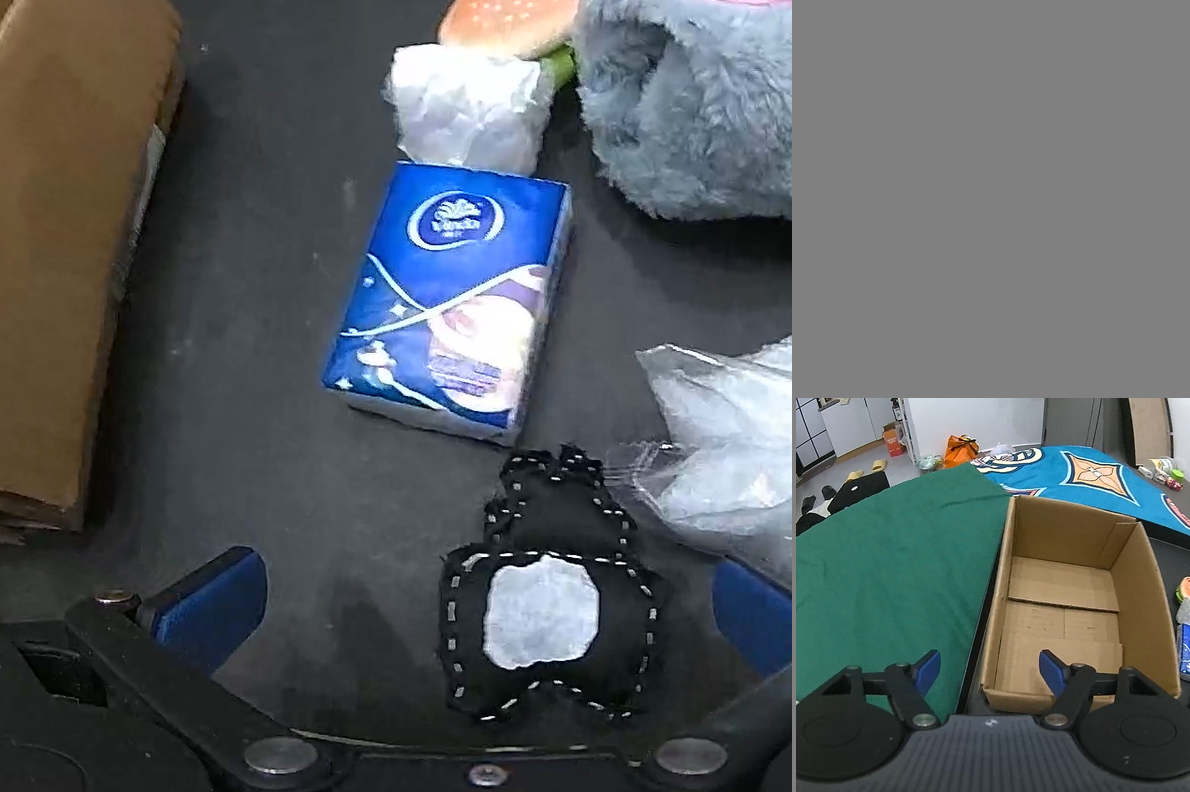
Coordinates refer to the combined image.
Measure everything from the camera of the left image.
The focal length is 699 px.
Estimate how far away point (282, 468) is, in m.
0.189
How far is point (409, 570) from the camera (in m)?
0.175
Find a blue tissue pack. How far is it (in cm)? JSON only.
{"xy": [455, 303], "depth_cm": 17.3}
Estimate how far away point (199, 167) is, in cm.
23.2
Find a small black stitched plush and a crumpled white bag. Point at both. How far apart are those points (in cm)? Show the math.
Small black stitched plush: at (548, 612), depth: about 14.8 cm
Crumpled white bag: at (469, 112), depth: about 17.7 cm
Offset in the image plane: about 12.5 cm
Depth offset = 17.7 - 14.8 = 2.9 cm
Distance = sqrt(offset in the image plane^2 + depth offset^2) = sqrt(12.5^2 + 2.9^2) = 12.8 cm
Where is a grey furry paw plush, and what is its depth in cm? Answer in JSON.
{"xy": [736, 69], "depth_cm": 13.2}
